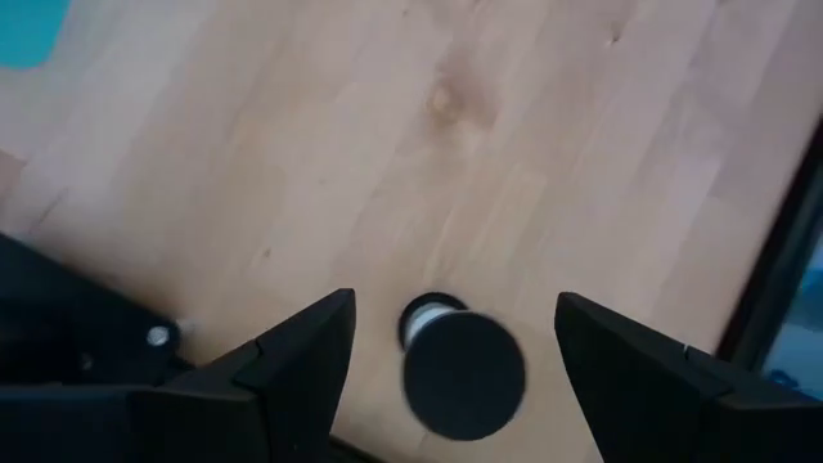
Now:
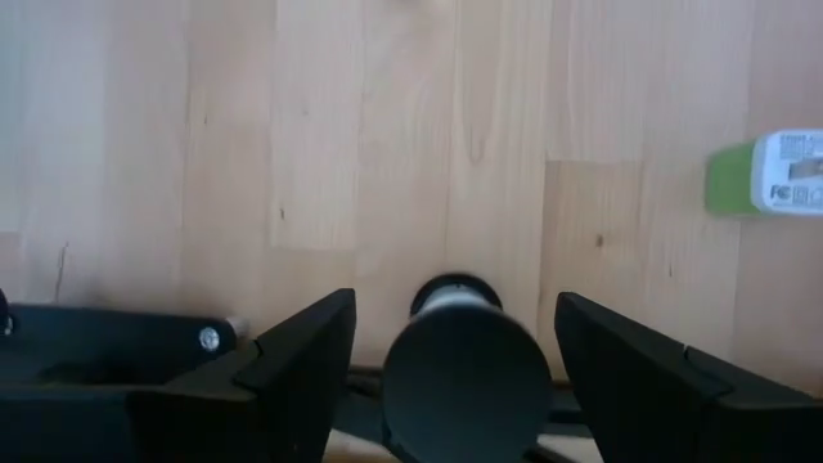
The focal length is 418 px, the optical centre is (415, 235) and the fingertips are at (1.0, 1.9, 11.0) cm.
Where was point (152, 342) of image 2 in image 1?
[103, 317]
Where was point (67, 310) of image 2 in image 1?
[25, 248]
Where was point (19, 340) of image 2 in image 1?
out of view
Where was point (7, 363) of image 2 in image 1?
out of view
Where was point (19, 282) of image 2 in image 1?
[4, 203]
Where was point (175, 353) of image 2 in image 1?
[122, 339]
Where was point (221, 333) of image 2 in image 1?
[171, 334]
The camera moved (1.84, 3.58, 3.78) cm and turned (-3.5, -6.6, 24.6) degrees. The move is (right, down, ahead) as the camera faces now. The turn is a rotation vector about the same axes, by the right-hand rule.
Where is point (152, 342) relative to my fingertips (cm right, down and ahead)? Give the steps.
In image 1: (103, 317)
Lens distortion: small
Without the rotation = (103, 317) rotated by (3.5, 6.6, -24.6) degrees = (226, 389)
Disparity in x = 226 − 152 = 74 px
Pixels from centre = 226 − 415 = -189 px
Depth = (focal length × move right − pixels from centre × move ahead) / disparity = (418 × 1.84 − (-189) × 3.78) / 74 = (769.12 − (-714.42)) / 74 = 1483.54 / 74 = 20.0 cm
Right of the camera = (x − centre x) × depth / focal length = (152 − 415) × 20.0 / 418 = -12.6 cm
Down from the camera = (y − centre y) × depth / focal length = (342 − 235) × 20.0 / 418 = 5.1 cm
From the fingertips = (right, down, depth) − fingertips = (-12.6, 5.1, 20.0) − (1.0, 1.9, 11.0) = (-13.6, 3.2, 9.0) cm
If I closed now, would that point be between the fingertips? no
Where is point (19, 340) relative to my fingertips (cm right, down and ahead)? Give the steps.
In image 1: out of view, so can't triangulate
Depth ≈ 20.4 cm
Right of the camera ≈ -19.6 cm
Down from the camera ≈ 5.2 cm
From the fingertips = (right, down, depth) − fingertips = (-19.6, 5.2, 20.4) − (1.0, 1.9, 11.0) = (-20.6, 3.3, 9.4) cm
If I closed now, would that point be between the fingertips? no
